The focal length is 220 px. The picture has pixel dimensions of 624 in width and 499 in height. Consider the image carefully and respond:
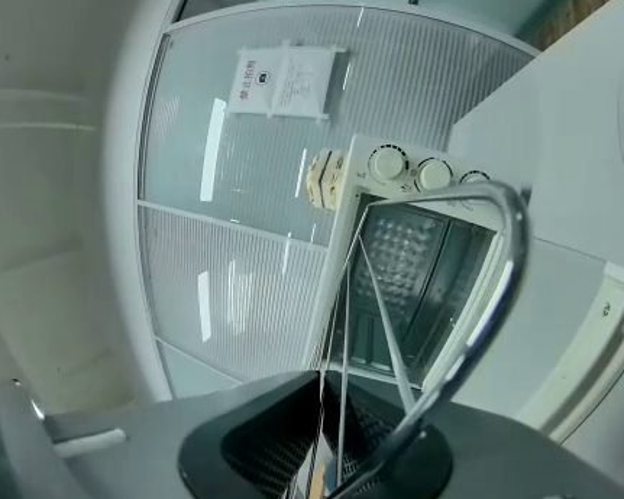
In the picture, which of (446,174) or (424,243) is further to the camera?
(424,243)

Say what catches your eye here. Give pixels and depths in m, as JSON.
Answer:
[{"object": "oven", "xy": [419, 268], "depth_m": 0.514}]

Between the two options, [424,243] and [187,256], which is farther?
[187,256]

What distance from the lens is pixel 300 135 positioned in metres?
0.846

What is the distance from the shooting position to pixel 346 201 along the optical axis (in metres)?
0.296

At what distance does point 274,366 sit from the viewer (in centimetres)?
119.6

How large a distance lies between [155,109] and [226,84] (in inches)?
20.91

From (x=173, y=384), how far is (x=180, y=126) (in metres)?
2.159

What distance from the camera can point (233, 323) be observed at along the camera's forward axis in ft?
3.918

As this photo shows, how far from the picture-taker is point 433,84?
65.8cm

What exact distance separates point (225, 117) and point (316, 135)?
0.457 meters

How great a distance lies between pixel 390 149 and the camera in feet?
0.851

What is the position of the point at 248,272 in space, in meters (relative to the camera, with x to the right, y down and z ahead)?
(-0.322, 0.114, 1.073)

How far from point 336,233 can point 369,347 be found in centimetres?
28.1

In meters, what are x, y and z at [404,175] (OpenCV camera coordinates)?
(0.120, -0.098, 0.266)

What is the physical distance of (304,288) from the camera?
1.003 metres

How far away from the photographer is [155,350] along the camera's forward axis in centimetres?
156.2
